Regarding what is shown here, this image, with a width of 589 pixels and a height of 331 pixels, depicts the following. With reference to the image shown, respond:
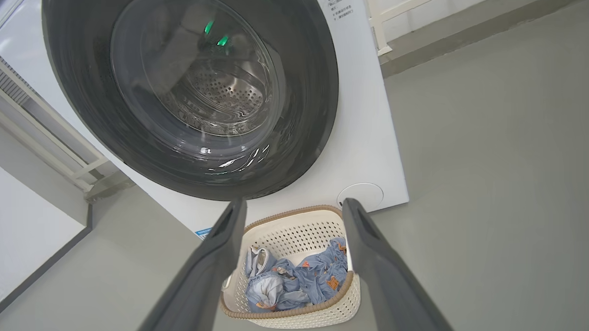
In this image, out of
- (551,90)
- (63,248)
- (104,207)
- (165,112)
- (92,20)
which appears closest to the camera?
(92,20)

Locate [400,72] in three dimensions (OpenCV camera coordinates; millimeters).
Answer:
(478, -420, 1120)

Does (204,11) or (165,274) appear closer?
(204,11)

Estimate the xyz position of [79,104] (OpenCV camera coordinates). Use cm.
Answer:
(-38.2, -10.9, 40.7)

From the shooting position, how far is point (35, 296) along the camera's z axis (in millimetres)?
1040

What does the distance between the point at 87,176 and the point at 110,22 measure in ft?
5.701

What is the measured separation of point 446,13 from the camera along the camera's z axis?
3.894ft

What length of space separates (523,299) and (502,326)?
5.8 centimetres

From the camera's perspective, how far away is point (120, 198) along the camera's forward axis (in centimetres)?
145.9

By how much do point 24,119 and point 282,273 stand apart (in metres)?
1.881

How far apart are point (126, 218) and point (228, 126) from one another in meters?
1.071

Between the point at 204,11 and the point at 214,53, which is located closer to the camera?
the point at 204,11

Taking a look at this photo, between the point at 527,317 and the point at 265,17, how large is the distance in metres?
0.581

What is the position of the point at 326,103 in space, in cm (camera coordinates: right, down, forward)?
(4.7, -9.4, 37.5)

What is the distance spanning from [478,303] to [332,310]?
24.5cm

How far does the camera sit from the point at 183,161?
496mm

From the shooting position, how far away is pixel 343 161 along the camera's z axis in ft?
1.666

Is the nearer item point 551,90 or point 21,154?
point 551,90

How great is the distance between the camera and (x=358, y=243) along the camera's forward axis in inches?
3.44

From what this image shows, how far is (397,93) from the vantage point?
3.298ft

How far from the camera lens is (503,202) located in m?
0.509

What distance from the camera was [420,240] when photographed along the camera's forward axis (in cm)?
52.2

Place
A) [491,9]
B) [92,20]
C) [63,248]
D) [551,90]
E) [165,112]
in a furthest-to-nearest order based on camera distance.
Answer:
[63,248] → [491,9] → [551,90] → [165,112] → [92,20]
